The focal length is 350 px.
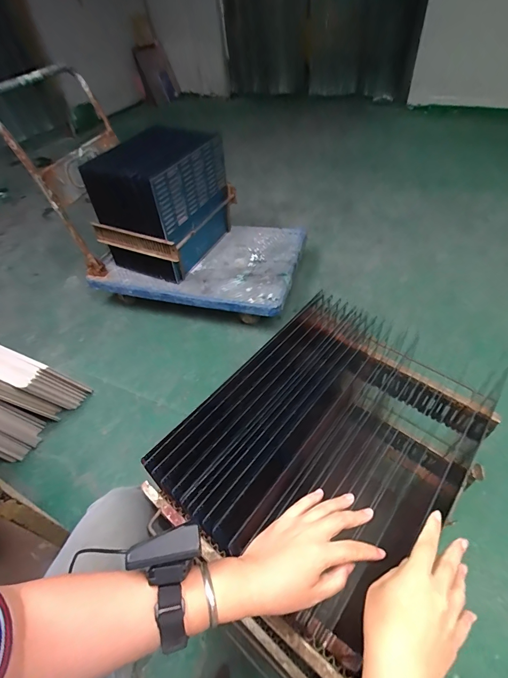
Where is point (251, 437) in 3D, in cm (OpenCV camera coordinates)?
(-0.4, 13.9, 49.7)

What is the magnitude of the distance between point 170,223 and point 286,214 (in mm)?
943

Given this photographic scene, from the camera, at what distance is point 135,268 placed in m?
1.493

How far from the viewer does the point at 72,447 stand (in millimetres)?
1128

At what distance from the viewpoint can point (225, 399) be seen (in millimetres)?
537

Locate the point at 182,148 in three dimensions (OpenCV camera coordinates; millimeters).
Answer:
(-260, -695, 1284)

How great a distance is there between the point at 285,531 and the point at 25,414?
104.9 centimetres

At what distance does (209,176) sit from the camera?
143.0cm

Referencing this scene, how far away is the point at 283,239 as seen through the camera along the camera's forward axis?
1.599m

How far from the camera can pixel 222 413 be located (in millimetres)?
522

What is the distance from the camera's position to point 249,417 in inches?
20.41

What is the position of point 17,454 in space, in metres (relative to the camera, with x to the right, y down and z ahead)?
(-0.742, 0.363, 1.106)

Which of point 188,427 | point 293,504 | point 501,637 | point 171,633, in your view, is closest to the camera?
point 171,633

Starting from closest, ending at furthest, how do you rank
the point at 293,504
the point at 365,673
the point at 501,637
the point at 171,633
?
the point at 365,673, the point at 171,633, the point at 293,504, the point at 501,637

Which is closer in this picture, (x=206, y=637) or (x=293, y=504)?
(x=293, y=504)

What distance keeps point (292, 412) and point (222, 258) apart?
45.56 inches

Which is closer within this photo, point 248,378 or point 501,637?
point 248,378

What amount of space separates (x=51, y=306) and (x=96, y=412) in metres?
0.709

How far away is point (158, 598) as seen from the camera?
1.060 ft

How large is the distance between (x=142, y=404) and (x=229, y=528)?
0.887m

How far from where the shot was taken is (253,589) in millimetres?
343

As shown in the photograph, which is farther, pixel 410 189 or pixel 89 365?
pixel 410 189

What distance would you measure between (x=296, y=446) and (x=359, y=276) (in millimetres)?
1366
